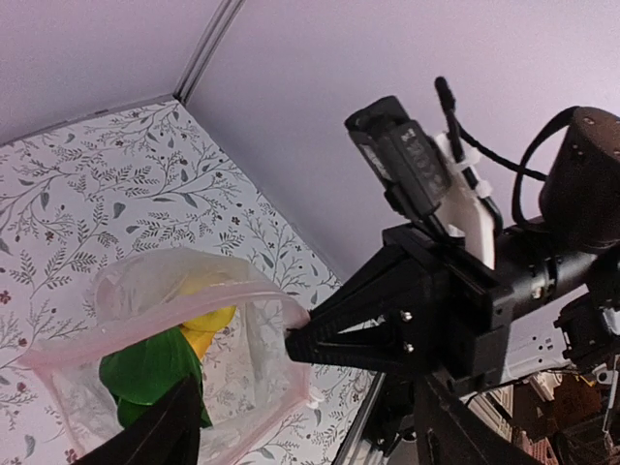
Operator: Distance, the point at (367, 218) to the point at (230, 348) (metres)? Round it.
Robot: Somewhere around 0.36 m.
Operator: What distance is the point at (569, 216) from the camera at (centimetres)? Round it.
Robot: 13 cm.
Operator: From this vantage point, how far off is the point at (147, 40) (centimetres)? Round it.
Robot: About 48 cm.
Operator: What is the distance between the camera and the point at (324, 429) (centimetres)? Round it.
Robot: Looks like 45 cm.
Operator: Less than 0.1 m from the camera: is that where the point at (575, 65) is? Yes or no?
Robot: no
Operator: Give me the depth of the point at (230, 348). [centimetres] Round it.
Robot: I'd estimate 44 cm.
